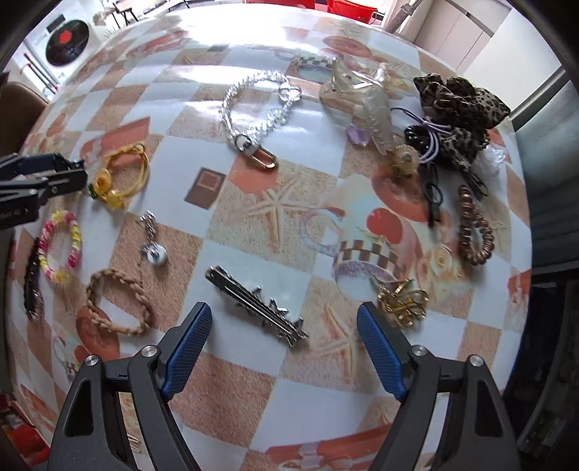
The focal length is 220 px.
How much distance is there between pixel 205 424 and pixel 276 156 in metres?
0.179

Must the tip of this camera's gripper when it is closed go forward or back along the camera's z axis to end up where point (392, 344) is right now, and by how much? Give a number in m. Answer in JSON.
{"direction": "back", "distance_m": 0.053}

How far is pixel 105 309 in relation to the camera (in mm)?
112

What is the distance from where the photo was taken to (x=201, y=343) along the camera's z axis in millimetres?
99

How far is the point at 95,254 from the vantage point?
11.8 cm

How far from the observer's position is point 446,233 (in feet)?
0.423

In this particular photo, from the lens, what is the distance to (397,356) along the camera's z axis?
7.0 centimetres

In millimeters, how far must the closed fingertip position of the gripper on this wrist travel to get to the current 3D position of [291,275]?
23

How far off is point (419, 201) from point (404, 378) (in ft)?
0.385

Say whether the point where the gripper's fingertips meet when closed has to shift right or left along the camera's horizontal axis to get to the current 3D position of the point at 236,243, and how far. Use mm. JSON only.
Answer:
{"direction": "left", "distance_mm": 28}

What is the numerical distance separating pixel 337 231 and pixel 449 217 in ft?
0.306

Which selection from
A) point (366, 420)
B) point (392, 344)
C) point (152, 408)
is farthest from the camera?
point (366, 420)

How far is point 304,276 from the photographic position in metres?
0.121

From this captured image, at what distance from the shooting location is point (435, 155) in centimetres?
12.5

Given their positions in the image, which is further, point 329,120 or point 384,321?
point 329,120

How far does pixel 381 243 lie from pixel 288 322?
72 mm

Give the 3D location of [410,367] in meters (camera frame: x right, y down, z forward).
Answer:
(0.047, 0.045, 0.064)

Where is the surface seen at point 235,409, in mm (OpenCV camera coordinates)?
(-29, 98, 106)

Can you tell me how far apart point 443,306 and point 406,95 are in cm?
18.3

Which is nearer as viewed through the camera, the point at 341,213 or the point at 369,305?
the point at 369,305

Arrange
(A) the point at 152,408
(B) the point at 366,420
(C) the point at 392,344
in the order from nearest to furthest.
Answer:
(A) the point at 152,408 < (C) the point at 392,344 < (B) the point at 366,420

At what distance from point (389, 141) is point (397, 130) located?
3.4cm

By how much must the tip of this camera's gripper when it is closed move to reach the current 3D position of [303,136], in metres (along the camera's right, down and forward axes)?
(0.012, -0.111, 0.007)

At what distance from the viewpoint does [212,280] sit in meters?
0.111

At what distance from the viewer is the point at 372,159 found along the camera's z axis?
13.6cm

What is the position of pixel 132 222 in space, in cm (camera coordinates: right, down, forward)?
(-10.0, -1.6, 12.3)

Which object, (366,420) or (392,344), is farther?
(366,420)
